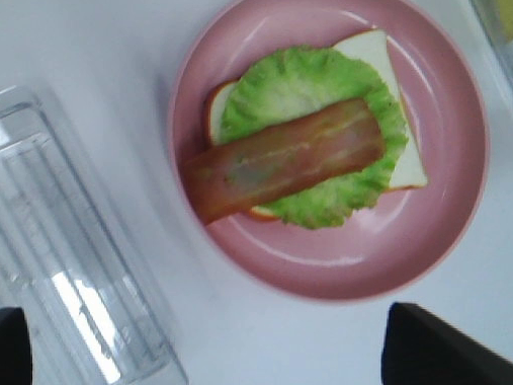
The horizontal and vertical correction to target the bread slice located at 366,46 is 0.11m to the right and 0.06m up.
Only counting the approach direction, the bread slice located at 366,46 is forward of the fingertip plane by 0.23m.
